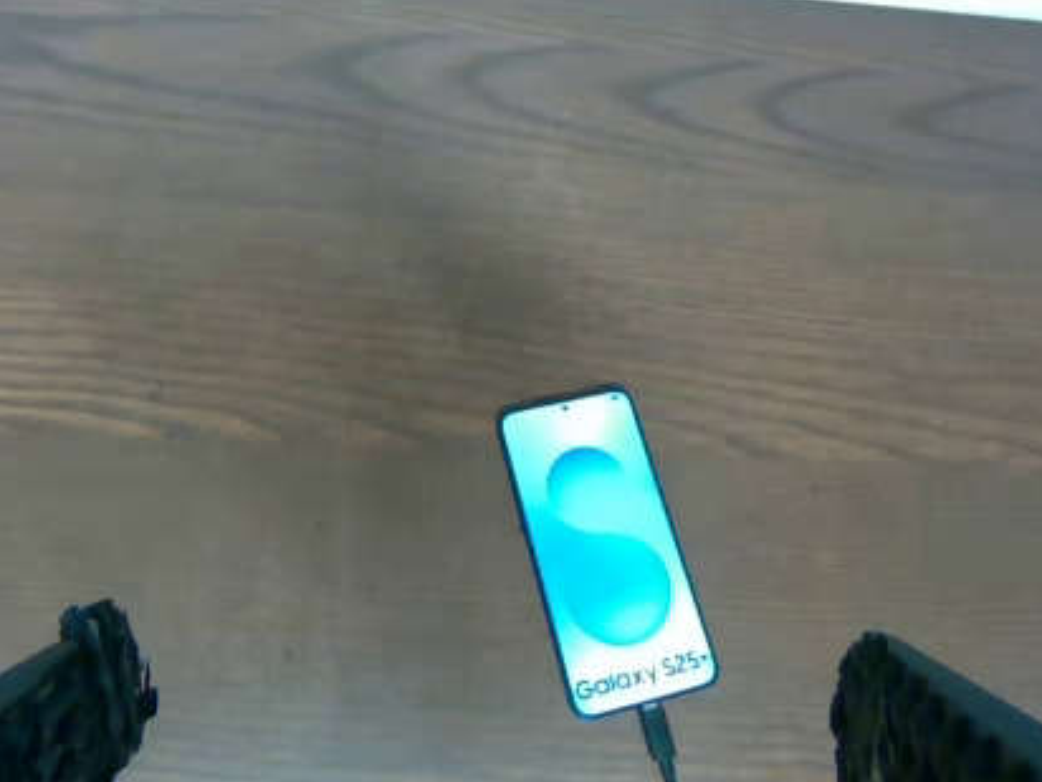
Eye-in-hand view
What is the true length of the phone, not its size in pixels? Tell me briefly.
16.0 cm or so.
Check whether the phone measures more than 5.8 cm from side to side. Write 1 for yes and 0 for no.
1
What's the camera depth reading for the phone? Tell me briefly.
Around 42.2 cm.
